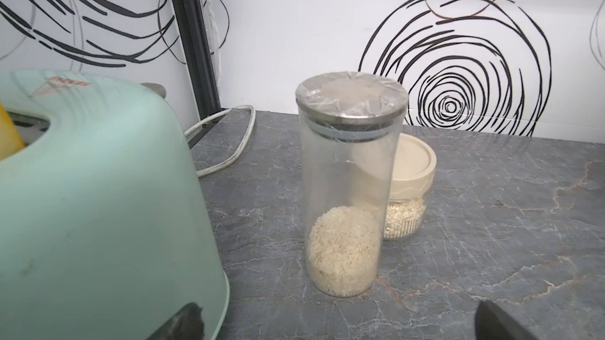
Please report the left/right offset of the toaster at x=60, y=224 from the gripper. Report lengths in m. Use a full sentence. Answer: The TCP must translate sideways to align with the toaster at x=60, y=224, by 0.090 meters to the left.
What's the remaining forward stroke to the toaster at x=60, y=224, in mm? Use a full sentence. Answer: Looking down the gripper's axis, the fingertips are behind the toaster at x=60, y=224 by 11 millimeters.
